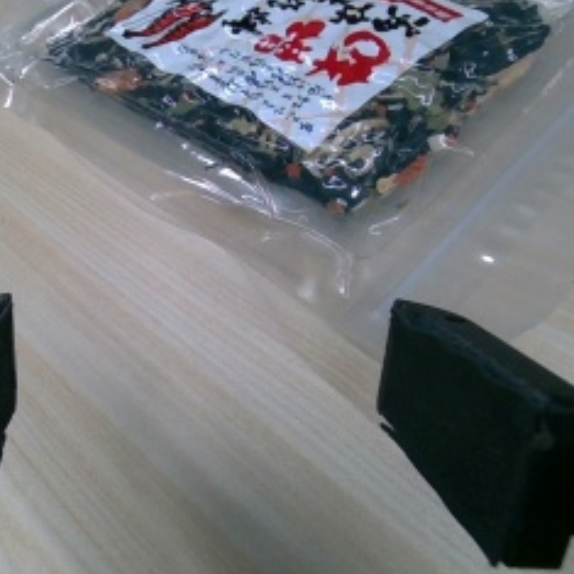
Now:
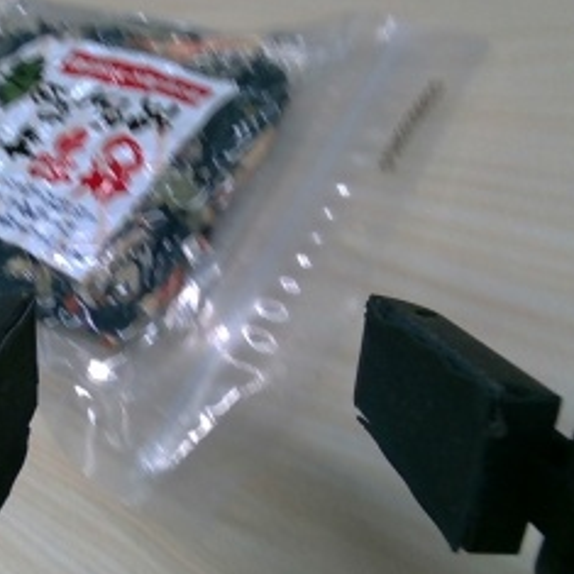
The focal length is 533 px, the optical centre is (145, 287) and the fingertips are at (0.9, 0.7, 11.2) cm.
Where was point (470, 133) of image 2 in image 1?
out of view
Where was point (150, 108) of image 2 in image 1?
[397, 16]
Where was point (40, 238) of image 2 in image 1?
[266, 106]
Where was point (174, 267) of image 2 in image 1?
[417, 155]
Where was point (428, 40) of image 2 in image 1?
out of view
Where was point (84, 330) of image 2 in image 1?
[308, 193]
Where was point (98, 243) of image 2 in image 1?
[332, 120]
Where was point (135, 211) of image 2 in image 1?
[376, 100]
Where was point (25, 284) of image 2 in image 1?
[244, 142]
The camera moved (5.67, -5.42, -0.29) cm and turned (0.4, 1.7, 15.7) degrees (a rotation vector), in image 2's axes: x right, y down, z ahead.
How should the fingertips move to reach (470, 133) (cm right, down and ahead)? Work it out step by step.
Match in image 1: out of view, so can't triangulate
Estimated depth ≈ 17.2 cm
Right of the camera = (x - centre x) · depth / focal length = (470 - 145) · 17.2 / 533 = 10.5 cm
Down from the camera = (y - centre y) · depth / focal length = (133 - 287) · 17.2 / 533 = -5.0 cm
From the fingertips = (right, down, depth) - fingertips = (10.5, -5.0, 17.2) - (0.9, 0.7, 11.2) = (9.6, -5.7, 6.0) cm
Would the fingertips close on that exact spot? no
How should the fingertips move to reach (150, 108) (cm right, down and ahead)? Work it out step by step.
Match in image 1: (397, 16)
Lens distortion: small
Without the rotation = (397, 16) rotated by (-0.4, -1.7, -15.7) degrees = (297, -31)
Parallax in x = 297 - 150 = 147 px
Pixels from centre = 297 - 145 = 152 px
Depth = (focal length · move right - pixels from centre · move ahead) / parallax = (533 · 5.67 - 152 · (-0.29)) / 147 = (3022.11 - (-44.08)) / 147 = 3066.19 / 147 = 20.9 cm
Right of the camera = (x - centre x) · depth / focal length = (150 - 145) · 20.9 / 533 = 0.2 cm
Down from the camera = (y - centre y) · depth / focal length = (108 - 287) · 20.9 / 533 = -7.0 cm
From the fingertips = (right, down, depth) - fingertips = (0.2, -7.0, 20.9) - (0.9, 0.7, 11.2) = (-0.7, -7.7, 9.7) cm
Would the fingertips close on that exact spot? no
